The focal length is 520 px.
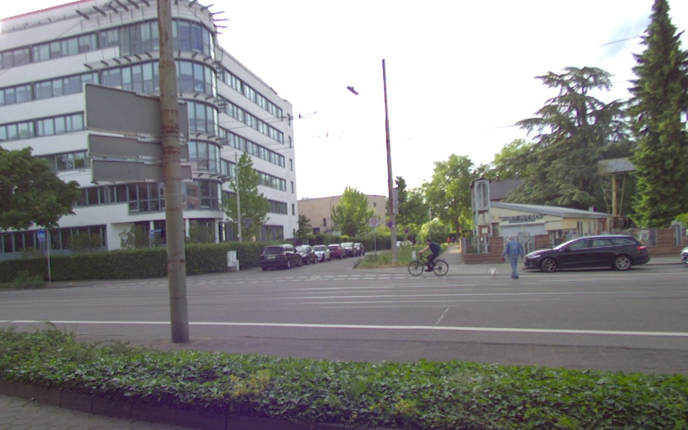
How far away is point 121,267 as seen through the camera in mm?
31092

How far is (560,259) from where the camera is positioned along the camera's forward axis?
79.7 ft

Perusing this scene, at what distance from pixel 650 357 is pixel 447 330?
11.6 feet

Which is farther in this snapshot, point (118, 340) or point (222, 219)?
point (222, 219)

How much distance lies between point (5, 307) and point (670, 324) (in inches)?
808

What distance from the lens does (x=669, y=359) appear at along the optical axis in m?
6.92

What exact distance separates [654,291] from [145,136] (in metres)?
13.1

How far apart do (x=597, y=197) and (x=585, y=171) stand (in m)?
3.63

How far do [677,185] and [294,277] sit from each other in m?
31.1

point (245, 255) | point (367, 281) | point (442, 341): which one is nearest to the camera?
point (442, 341)

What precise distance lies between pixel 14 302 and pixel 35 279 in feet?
34.3

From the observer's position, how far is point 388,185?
31249 mm

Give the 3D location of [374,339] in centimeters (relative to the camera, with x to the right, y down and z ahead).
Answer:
(54, 222, 956)

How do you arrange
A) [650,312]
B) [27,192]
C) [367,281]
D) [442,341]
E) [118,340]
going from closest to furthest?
[442,341] < [118,340] < [650,312] < [367,281] < [27,192]

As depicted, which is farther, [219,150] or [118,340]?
[219,150]

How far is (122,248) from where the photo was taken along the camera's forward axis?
118 ft

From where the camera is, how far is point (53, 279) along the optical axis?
3245 centimetres

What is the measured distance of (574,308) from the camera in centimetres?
1196

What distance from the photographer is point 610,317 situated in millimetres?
10769

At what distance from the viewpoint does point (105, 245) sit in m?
41.4

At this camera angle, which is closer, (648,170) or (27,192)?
(27,192)

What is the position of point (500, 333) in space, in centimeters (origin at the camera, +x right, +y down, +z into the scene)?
(277, 207, 959)

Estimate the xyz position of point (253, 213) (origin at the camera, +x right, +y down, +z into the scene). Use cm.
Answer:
(-716, -8, 4045)
